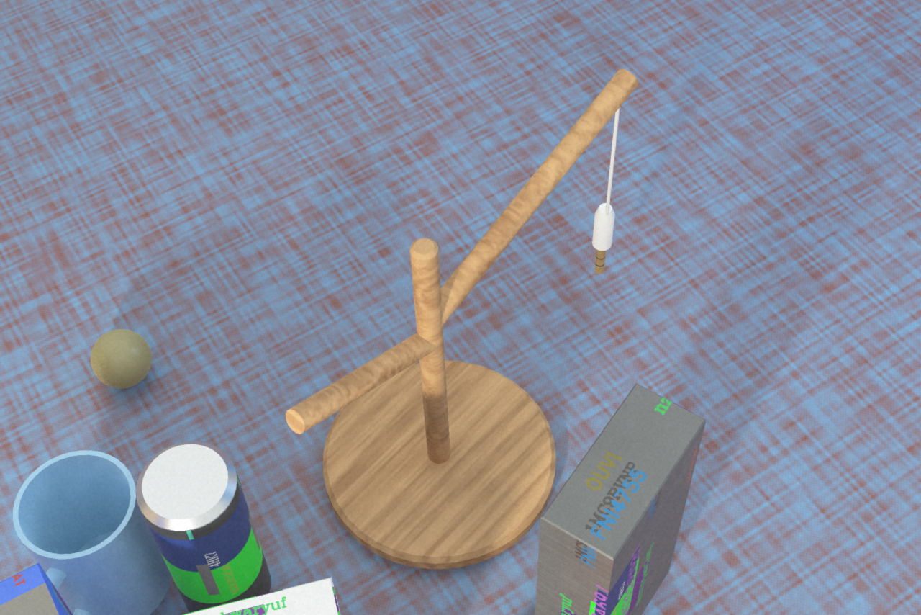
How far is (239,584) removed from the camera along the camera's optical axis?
72.2cm

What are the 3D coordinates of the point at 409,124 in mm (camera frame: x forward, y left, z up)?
(1010, 40, 145)

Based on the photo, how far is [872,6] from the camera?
3.546ft

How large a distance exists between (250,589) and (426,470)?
135 mm

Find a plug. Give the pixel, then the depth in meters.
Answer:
[602,235], 0.831 meters

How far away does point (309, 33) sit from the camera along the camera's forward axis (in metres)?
1.077

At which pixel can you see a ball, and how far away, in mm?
[121, 358], 837 mm

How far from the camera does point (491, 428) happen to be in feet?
2.702

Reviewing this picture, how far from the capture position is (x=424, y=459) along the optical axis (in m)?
0.811

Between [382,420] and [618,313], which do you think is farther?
[618,313]

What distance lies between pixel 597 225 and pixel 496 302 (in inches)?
4.36

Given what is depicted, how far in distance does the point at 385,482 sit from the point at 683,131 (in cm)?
38.7

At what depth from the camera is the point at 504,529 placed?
30.70 inches

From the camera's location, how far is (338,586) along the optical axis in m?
0.775

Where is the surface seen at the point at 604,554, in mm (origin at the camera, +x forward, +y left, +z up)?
(593, -67, -115)

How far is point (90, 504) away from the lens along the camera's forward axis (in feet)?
2.512

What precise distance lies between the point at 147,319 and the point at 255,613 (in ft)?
1.156

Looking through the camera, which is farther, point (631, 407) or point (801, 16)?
point (801, 16)

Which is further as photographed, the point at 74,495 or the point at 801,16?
the point at 801,16
